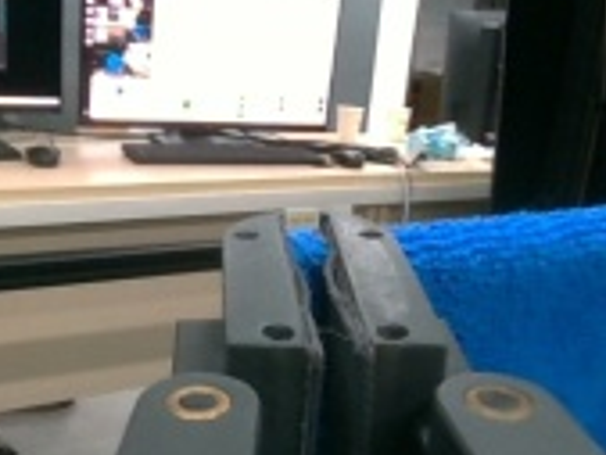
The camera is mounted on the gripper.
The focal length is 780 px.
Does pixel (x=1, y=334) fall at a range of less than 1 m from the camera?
no
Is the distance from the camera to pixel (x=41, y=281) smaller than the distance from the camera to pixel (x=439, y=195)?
yes
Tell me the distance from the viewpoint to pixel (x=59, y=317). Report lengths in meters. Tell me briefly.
I'd estimate 1.38 m.
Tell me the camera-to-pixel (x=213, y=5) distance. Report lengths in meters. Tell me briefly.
I'd say 1.73 m.
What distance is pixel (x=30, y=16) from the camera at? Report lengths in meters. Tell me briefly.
Somewhere near 1.58 m.
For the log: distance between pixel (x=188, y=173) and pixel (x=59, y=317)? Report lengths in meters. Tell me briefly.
roughly 0.38 m
